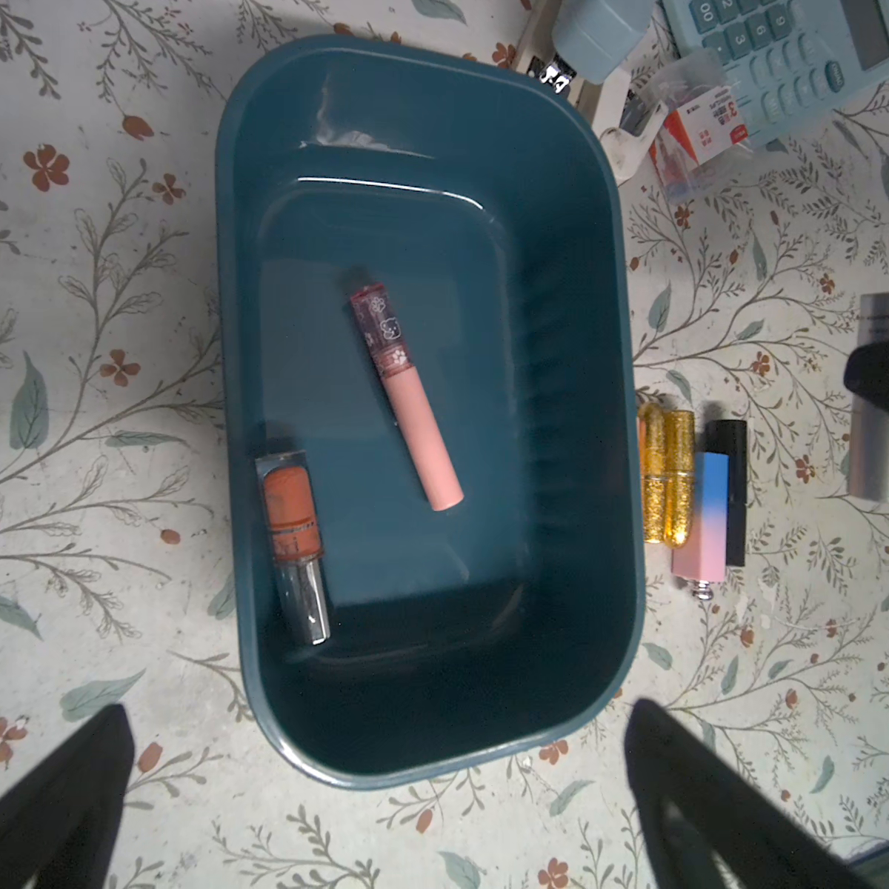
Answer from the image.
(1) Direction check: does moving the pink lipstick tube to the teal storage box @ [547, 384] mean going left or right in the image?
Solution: right
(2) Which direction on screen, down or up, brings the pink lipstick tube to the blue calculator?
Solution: up
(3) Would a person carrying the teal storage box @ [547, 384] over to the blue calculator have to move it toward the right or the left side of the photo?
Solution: right
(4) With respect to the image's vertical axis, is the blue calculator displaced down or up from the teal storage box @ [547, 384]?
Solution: up
